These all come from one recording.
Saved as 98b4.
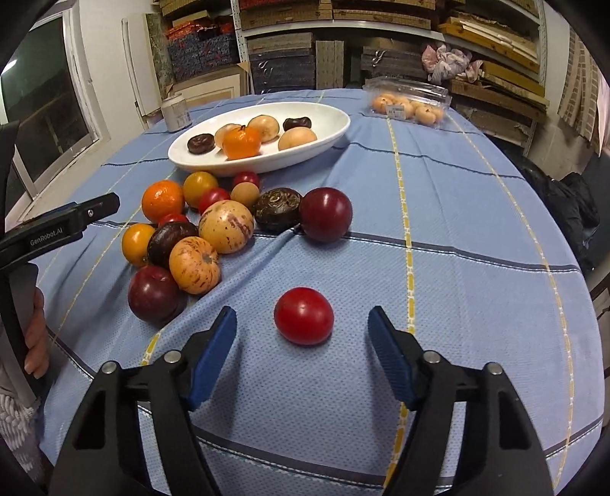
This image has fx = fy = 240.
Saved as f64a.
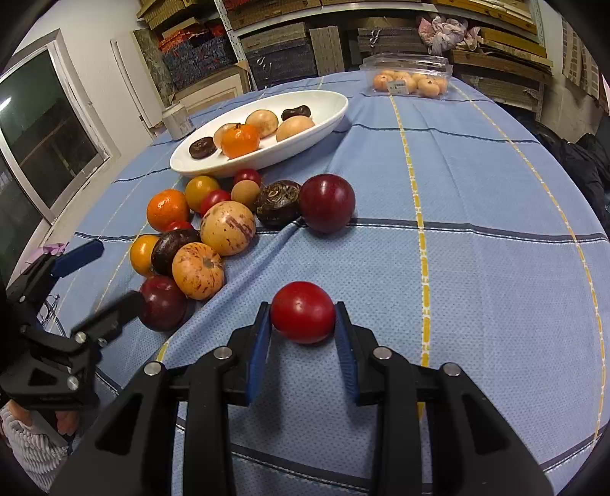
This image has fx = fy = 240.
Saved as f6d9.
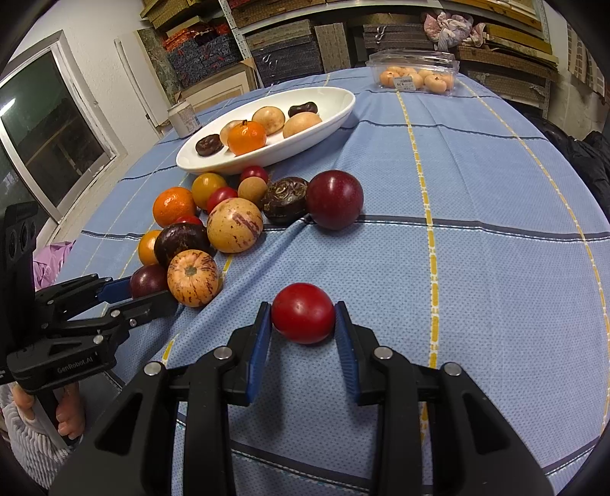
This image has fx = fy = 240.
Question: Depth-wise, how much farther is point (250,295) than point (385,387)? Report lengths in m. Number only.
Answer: 0.092

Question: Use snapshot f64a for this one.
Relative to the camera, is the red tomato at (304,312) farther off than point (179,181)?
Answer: No.

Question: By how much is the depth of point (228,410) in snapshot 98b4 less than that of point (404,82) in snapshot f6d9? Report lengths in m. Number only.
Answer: 0.207

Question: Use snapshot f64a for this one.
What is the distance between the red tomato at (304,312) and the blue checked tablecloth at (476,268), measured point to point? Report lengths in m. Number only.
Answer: 0.115

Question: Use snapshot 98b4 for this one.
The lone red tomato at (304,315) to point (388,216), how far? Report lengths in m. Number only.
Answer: 0.127

